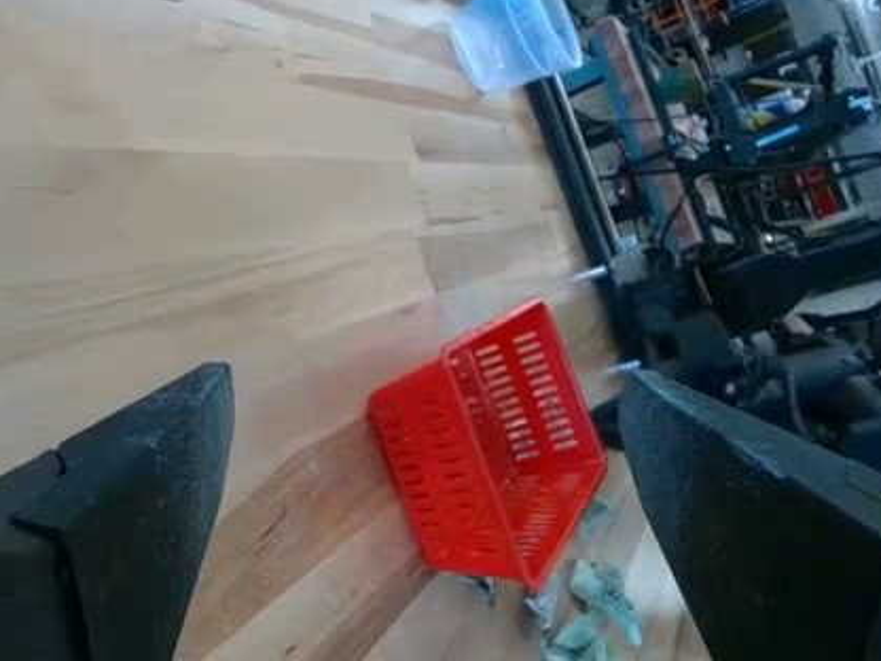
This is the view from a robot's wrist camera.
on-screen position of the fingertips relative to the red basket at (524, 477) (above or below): above
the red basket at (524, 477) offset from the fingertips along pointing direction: 26.0 centimetres
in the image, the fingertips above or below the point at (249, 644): above
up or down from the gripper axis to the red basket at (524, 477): down
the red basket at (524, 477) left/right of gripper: right
